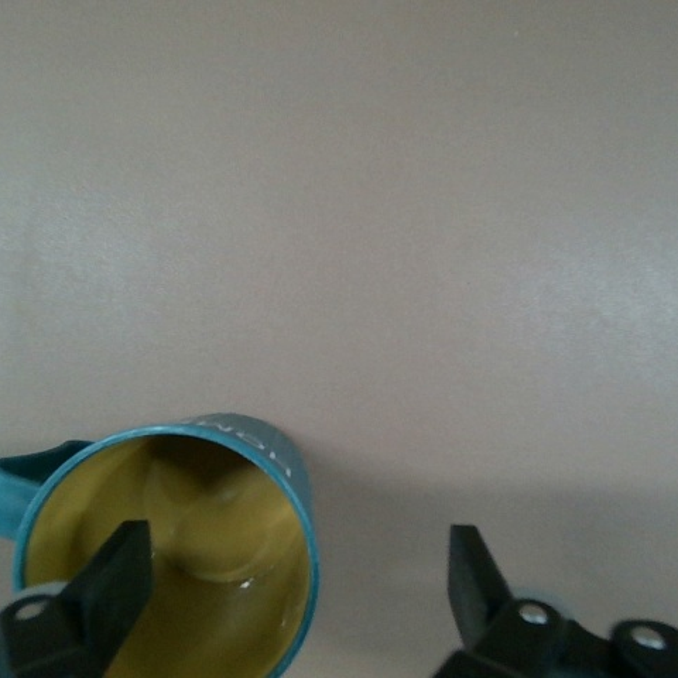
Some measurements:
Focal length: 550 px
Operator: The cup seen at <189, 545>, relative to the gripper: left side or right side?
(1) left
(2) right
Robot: (1)
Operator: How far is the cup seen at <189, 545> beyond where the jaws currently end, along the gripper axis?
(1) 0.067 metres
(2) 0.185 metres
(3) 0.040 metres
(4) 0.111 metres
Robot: (1)
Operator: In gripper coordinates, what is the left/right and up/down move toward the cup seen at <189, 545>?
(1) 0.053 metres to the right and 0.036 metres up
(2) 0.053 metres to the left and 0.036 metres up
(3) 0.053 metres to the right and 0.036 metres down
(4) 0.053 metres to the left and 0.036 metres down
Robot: (4)
